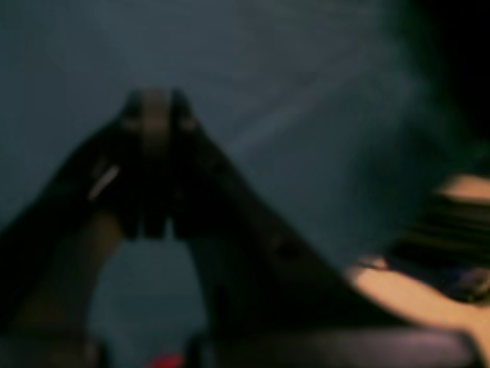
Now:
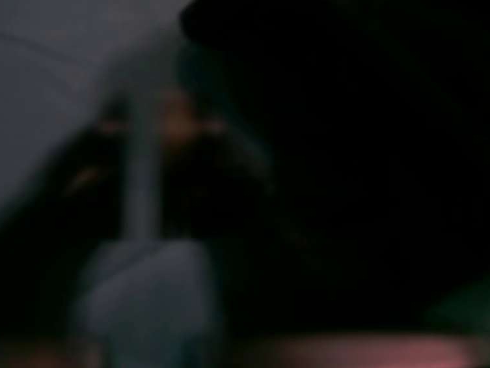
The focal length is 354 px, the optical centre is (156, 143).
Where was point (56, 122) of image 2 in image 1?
[200, 50]
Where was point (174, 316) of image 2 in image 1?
[274, 169]
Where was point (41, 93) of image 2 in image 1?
[189, 31]
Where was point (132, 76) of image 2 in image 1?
[244, 22]
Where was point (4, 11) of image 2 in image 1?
out of view
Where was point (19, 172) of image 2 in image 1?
[177, 81]
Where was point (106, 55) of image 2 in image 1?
[228, 9]
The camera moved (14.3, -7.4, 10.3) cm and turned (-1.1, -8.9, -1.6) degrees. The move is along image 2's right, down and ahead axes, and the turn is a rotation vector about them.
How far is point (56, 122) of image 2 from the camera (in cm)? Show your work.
In image 1: (200, 50)
Lens distortion: small
With the camera's turn undone = (200, 50) rotated by (1.1, 8.9, 1.6) degrees = (261, 42)
Shift in x = 261 - 56 = 205 px
Pixels from centre = 261 - 156 = 105 px
Depth = (focal length × move right - pixels from centre × move ahead) / shift = (354 × 14.3 - 105 × 10.3) / 205 = (5062.2 - 1081.5) / 205 = 3980.7 / 205 = 19.4 cm
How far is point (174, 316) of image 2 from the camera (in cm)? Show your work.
In image 1: (274, 169)
Lens distortion: small
With the camera's turn undone = (274, 169) rotated by (1.1, 8.9, 1.6) degrees = (338, 168)
Shift in x = 338 - 174 = 164 px
Pixels from centre = 338 - 156 = 182 px
Depth = (focal length × move right - pixels from centre × move ahead) / shift = (354 × 14.3 - 182 × 10.3) / 164 = (5062.2 - 1874.6) / 164 = 3187.6 / 164 = 19.4 cm
